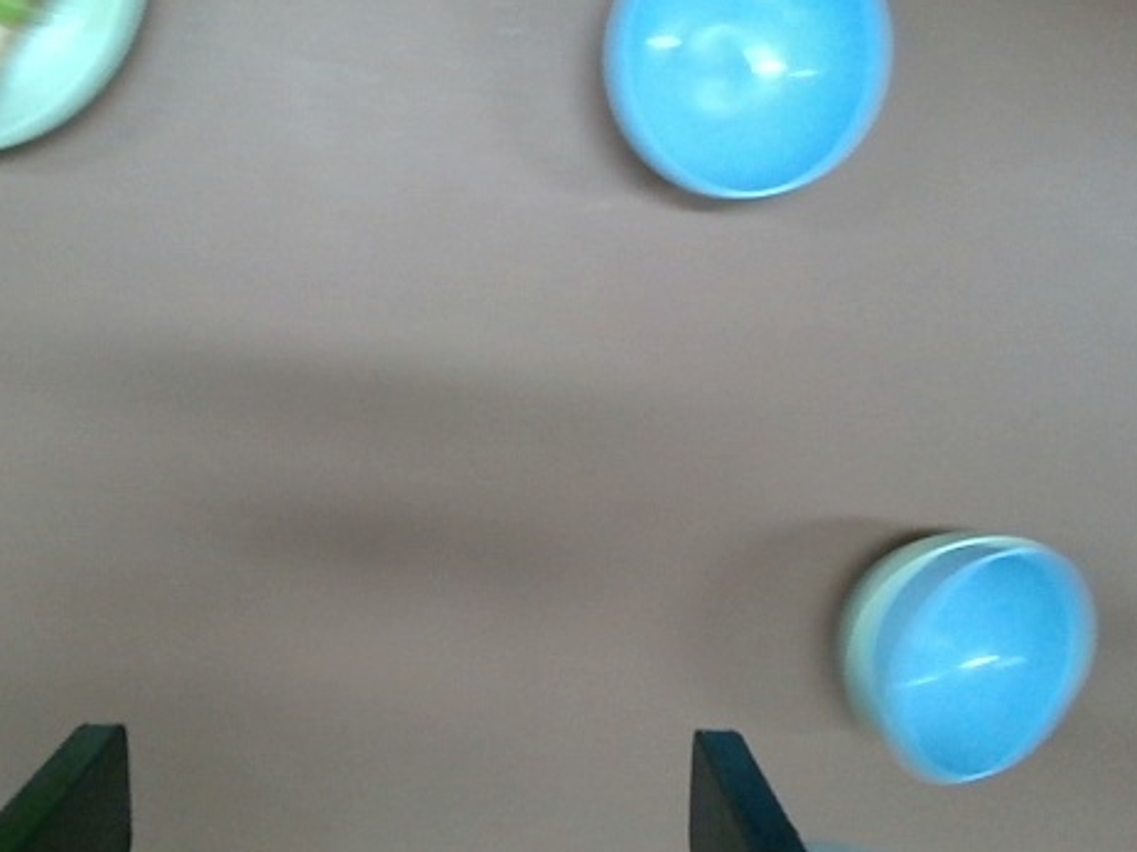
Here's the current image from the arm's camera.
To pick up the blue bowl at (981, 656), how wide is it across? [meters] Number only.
0.138
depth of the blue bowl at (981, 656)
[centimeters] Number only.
56.7
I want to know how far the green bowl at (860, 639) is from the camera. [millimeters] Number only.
530
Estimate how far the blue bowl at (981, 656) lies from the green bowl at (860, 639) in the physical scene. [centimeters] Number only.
9.8
